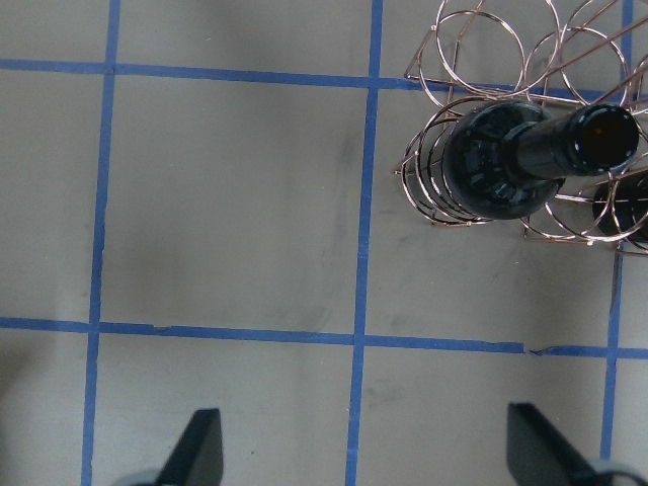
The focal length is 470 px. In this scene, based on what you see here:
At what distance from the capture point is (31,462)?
0.431 m

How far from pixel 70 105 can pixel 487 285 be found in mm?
419

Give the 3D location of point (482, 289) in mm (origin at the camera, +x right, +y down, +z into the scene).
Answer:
(141, 46, 435)

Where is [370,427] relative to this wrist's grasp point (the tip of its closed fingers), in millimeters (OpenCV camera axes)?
(26, 115, 275)

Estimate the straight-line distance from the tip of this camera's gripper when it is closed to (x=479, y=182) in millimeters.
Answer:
158

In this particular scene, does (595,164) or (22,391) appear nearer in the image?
(595,164)

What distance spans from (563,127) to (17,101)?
0.457 m

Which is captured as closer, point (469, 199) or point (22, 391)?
point (469, 199)

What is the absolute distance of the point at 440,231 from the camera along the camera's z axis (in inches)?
17.08

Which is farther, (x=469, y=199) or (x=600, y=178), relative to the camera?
(x=600, y=178)

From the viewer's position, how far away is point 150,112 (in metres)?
0.429

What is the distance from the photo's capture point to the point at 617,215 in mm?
391

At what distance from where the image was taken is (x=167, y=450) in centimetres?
43.2

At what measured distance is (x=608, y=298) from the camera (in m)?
0.437

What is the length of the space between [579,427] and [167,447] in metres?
0.385

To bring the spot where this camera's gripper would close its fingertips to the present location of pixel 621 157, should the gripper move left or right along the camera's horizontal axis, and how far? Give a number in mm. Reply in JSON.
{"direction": "right", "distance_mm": 103}

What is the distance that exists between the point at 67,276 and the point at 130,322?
0.071 metres

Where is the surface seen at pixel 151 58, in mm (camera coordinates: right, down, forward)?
(-164, -167, 429)

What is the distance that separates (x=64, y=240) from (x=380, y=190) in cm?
29.4

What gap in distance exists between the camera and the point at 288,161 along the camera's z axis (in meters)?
0.431

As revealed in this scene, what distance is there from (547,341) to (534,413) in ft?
1.106

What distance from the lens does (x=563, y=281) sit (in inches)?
17.16

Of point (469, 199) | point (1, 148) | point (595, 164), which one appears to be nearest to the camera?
point (595, 164)

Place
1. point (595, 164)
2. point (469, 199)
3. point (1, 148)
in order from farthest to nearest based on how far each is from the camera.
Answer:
1. point (1, 148)
2. point (469, 199)
3. point (595, 164)

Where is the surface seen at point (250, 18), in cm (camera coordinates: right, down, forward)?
(-7.3, -20.3, 42.9)

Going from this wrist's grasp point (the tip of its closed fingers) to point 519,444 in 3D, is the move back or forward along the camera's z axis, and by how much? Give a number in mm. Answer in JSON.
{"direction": "back", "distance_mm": 24}

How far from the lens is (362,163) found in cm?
43.2
